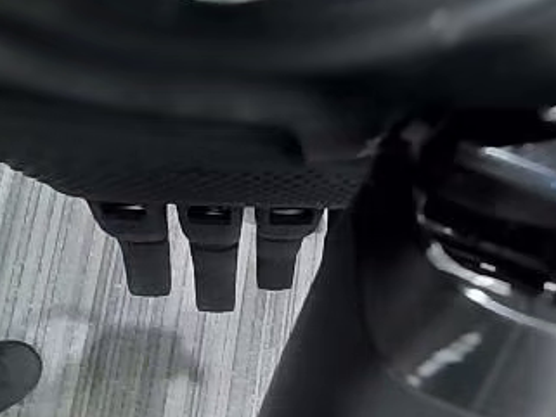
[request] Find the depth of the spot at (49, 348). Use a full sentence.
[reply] From the lens, the spot at (49, 348) is about 57.8 centimeters away.
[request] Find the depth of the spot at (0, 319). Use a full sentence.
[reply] From the lens, the spot at (0, 319) is about 56.7 centimeters away.
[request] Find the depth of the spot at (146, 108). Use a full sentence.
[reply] From the lens, the spot at (146, 108) is about 6.3 centimeters away.
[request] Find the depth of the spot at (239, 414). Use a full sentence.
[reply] From the lens, the spot at (239, 414) is about 65.0 centimeters away.
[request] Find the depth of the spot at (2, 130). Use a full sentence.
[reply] From the lens, the spot at (2, 130) is about 6.7 centimeters away.
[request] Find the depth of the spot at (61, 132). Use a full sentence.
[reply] From the lens, the spot at (61, 132) is about 6.7 centimeters away.
